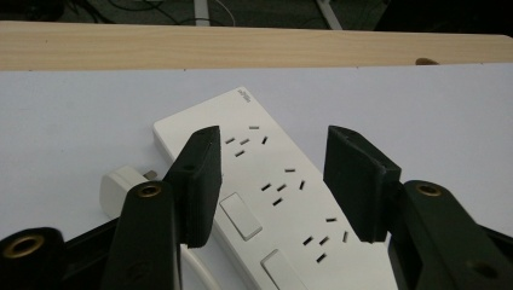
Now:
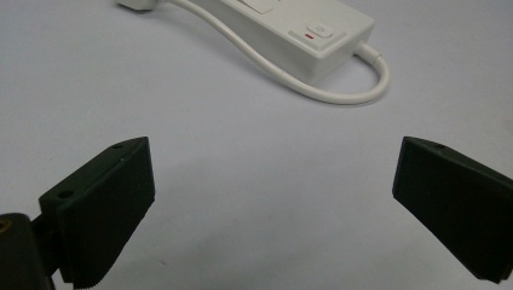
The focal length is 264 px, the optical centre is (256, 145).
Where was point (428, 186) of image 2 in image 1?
on the gripper
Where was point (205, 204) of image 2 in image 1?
out of view
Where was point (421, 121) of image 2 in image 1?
out of view
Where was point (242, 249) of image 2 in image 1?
out of view
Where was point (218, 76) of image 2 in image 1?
out of view
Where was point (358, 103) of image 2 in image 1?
out of view
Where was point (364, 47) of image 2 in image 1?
out of view
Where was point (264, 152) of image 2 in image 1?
out of view
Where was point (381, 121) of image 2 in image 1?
out of view
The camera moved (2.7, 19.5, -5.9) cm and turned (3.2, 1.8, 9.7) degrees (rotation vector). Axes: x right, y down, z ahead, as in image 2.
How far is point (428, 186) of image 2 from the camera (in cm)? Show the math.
In image 1: it moves with the camera, so can't triangulate
Estimated depth ≈ 8.2 cm
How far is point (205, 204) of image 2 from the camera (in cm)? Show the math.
In image 1: out of view, so can't triangulate
Estimated depth ≈ 13.0 cm
